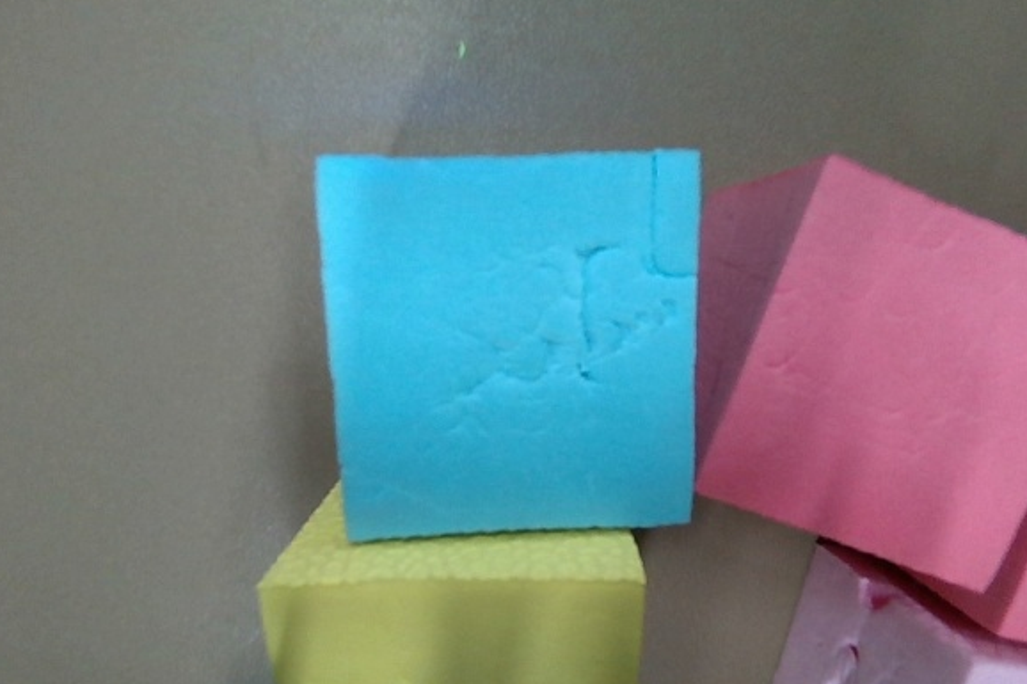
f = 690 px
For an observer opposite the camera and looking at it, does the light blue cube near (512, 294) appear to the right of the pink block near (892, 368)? yes
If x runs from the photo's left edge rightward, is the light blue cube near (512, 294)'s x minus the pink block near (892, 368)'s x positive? no
